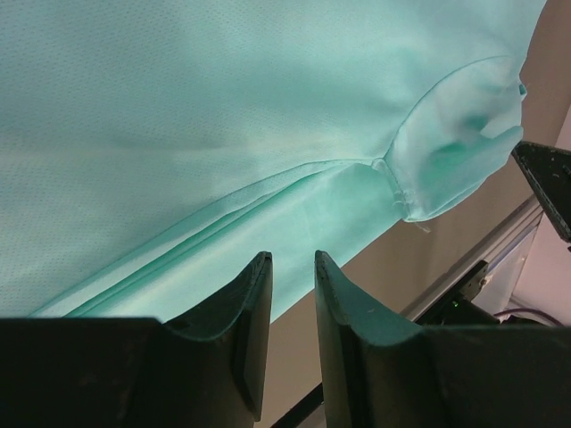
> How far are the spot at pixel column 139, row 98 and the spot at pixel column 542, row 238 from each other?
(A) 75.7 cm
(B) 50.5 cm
(A) 75.7 cm
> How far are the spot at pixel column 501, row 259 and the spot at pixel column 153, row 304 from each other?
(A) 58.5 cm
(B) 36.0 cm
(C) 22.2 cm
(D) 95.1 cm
(A) 58.5 cm
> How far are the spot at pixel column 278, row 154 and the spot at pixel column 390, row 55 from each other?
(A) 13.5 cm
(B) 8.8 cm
(B) 8.8 cm
